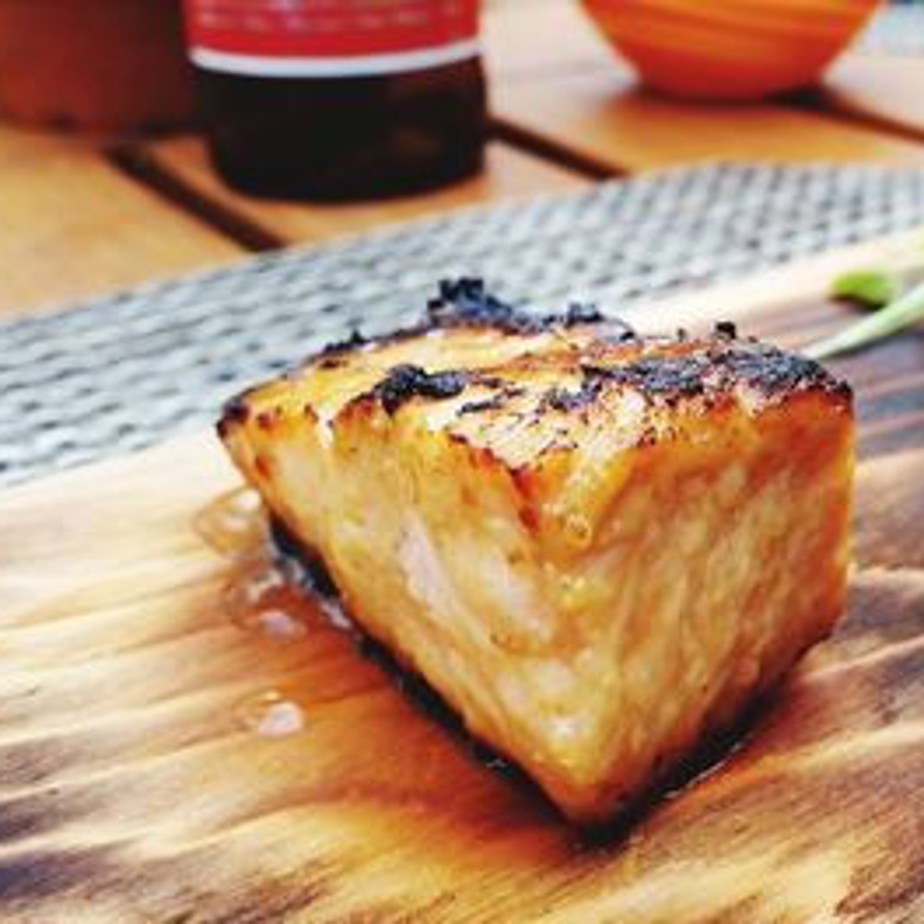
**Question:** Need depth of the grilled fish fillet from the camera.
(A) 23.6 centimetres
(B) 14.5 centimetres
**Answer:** A

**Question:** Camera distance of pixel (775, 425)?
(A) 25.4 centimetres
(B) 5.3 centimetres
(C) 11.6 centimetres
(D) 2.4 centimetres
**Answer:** A

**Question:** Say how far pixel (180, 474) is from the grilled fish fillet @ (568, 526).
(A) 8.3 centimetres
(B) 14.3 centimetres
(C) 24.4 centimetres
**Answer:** A

